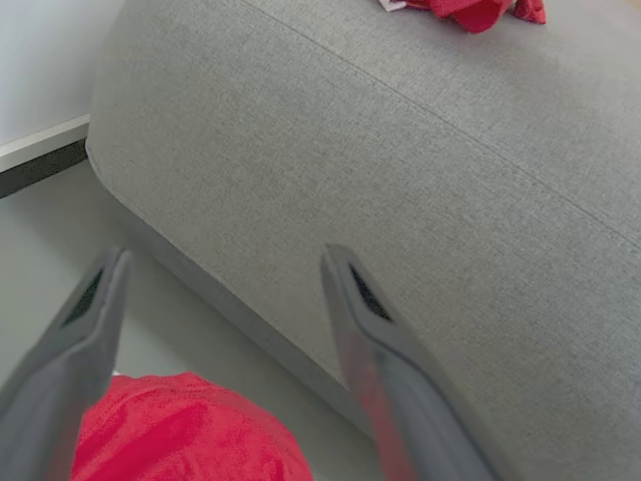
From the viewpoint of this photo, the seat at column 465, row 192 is 32.1 cm away.
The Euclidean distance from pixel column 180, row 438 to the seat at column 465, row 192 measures 22.8 cm.
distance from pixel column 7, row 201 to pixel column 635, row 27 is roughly 74.1 cm
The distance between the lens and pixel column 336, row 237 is 35.2 cm.
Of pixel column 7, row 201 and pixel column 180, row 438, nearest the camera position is pixel column 180, row 438.
